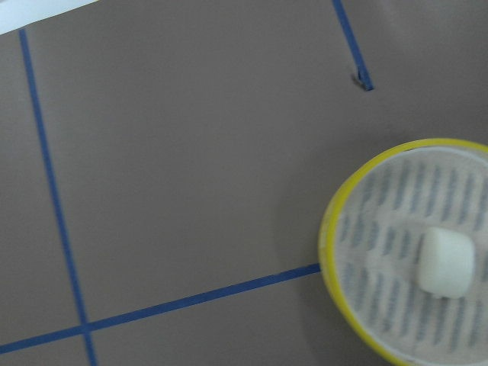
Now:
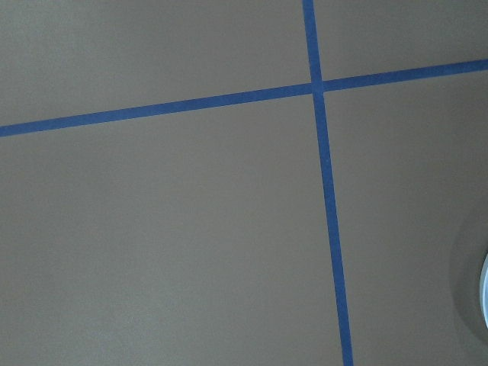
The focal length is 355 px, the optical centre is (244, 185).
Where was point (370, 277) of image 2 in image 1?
out of view
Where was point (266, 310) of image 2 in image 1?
out of view
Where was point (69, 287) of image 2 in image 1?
out of view
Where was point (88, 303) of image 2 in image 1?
out of view
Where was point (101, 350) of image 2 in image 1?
out of view
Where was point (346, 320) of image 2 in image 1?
out of view
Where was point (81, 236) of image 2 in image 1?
out of view
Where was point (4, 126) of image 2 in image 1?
out of view
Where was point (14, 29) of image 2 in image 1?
out of view
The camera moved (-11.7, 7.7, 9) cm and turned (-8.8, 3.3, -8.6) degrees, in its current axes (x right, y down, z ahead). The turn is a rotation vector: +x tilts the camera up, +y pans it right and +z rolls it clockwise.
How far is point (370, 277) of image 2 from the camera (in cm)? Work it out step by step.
In image 1: out of view, so can't triangulate
Depth ≈ 33.6 cm
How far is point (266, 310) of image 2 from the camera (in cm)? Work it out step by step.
In image 1: out of view, so can't triangulate
Depth ≈ 34.3 cm
